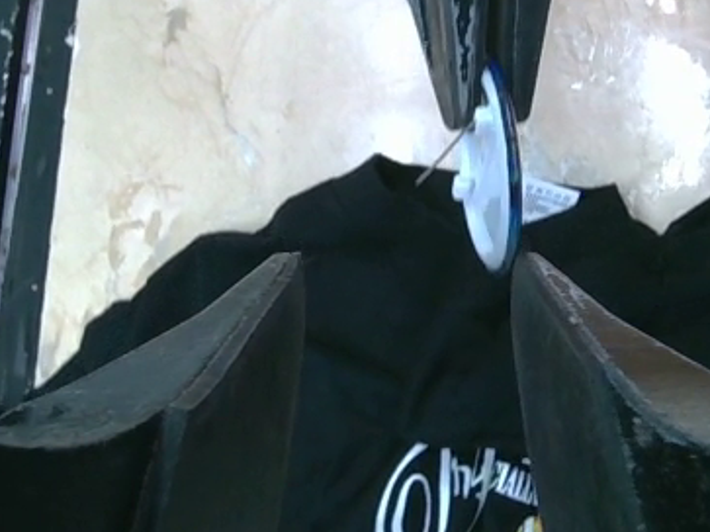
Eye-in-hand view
* **forward TCP travel left to the brooch at column 495, row 177:** 1.0 cm.
* **fingertip-to-brooch at column 495, row 177 lateral offset:** 1.7 cm to the right.
